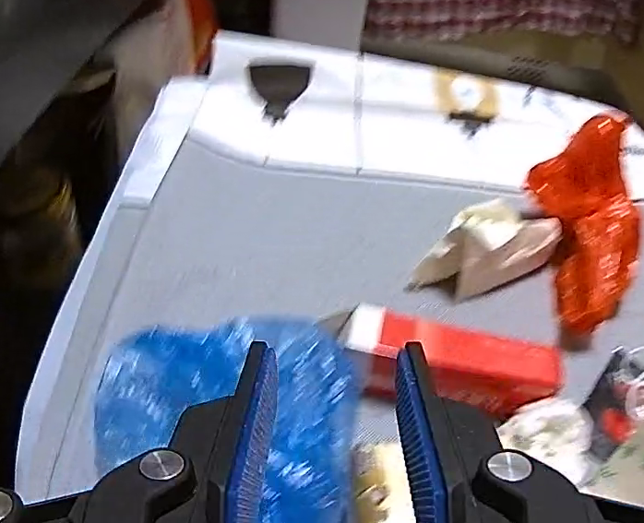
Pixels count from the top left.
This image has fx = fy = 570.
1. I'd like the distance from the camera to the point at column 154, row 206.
It's 33.0 cm away.
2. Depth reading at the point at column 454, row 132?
About 45.4 cm from the camera.
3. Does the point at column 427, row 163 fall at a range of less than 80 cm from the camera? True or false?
True.
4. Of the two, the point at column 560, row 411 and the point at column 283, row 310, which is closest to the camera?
The point at column 560, row 411 is nearer.
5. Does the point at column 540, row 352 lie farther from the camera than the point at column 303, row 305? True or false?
False.
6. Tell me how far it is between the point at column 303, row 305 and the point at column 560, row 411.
I get 14.6 cm.
